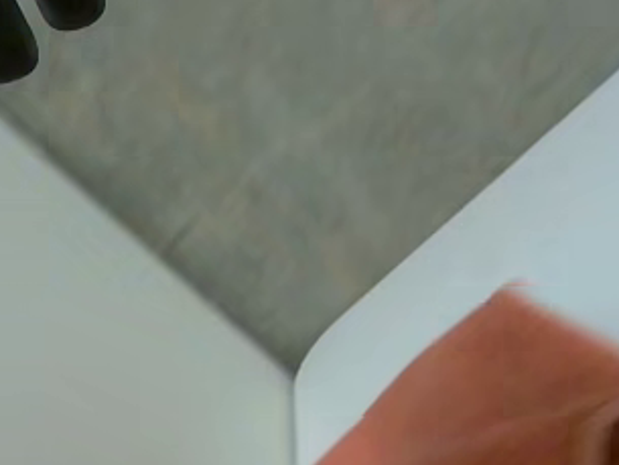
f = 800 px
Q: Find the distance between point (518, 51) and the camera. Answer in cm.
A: The camera is 57.2 cm from point (518, 51).
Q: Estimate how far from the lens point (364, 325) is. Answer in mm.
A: About 595 mm from the camera.
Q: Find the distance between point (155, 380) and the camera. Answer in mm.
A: Maybe 481 mm.
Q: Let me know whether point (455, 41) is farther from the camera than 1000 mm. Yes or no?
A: No
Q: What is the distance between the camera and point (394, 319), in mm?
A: I'd say 561 mm.
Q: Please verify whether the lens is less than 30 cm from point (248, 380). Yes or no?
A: No
